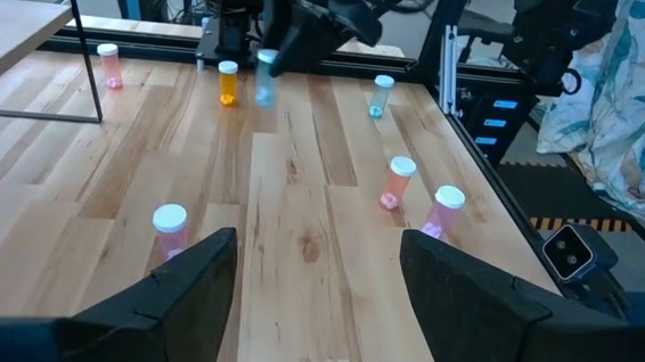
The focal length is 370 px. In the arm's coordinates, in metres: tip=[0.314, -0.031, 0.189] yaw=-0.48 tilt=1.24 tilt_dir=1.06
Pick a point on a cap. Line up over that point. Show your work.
Cap: pixel (402, 166)
Going straight down, the gripper lands: below the image
Error right in the image ≈ 0.122 m
Error up in the image ≈ 0.245 m
Image right, in the arm's axes = (cos(yaw), sin(yaw)) = (cos(-0.48), sin(-0.48)) = (0.887, -0.462)
Image up, in the arm's axes = (-sin(yaw), cos(yaw)) = (0.462, 0.887)
Move = error right × image right + error up × image up = 0.122 × (0.887, -0.462) + 0.245 × (0.462, 0.887) = (0.221, 0.161) m
Target = tip + move = (0.314, -0.031) + (0.221, 0.161) = (0.535, 0.130) m
Distance to move = √(0.221² + 0.161²) = 0.273 m
Lined up before the move (within 0.02 m)? 0.273 ≥ 0.02, so no
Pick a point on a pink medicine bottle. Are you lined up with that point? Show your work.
Pink medicine bottle: pixel (170, 214)
Going straight down, the gripper lands: below the image
Error right in the image ≈ -0.099 m
Error up in the image ≈ 0.149 m
Image right, in the arm's axes = (cos(yaw), sin(yaw)) = (cos(-0.48), sin(-0.48)) = (0.887, -0.462)
Image up, in the arm's axes = (-sin(yaw), cos(yaw)) = (0.462, 0.887)
Move = error right × image right + error up × image up = -0.099 × (0.887, -0.462) + 0.149 × (0.462, 0.887) = (-0.019, 0.178) m
Target = tip + move = (0.314, -0.031) + (-0.019, 0.178) = (0.295, 0.147) m
Distance to move = √((-0.019)² + 0.178²) = 0.179 m
Lined up (within 0.02 m)? 0.179 ≥ 0.02, so no
